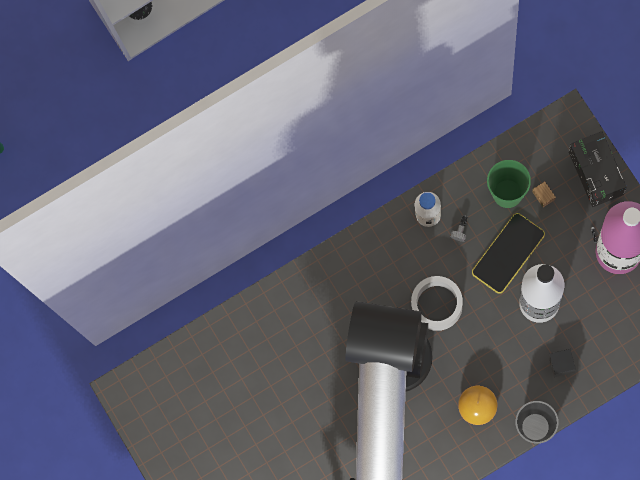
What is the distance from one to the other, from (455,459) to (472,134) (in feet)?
3.555

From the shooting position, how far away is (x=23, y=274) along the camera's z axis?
12.264ft

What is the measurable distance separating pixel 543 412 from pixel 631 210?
45.0 centimetres

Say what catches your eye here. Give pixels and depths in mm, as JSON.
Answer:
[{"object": "block", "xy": [543, 194], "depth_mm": 3789}]

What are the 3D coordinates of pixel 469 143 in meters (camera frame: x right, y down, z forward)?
(0.343, -0.221, 4.578)

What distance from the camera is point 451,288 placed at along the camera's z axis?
3751 mm

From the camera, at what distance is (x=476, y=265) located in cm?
378.6

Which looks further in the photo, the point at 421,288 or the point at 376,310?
the point at 421,288

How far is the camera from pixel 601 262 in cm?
375.2

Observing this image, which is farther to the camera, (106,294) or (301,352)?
(106,294)

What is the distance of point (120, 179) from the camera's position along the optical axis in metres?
3.549

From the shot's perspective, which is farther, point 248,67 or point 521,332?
point 248,67

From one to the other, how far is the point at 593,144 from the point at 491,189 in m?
0.210

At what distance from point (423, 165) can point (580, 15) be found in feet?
1.667

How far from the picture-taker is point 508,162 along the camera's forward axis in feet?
12.238

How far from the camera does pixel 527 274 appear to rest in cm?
358.4

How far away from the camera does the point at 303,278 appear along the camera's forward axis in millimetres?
3813

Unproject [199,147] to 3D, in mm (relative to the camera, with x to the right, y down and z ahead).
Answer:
(-220, -169, 3639)
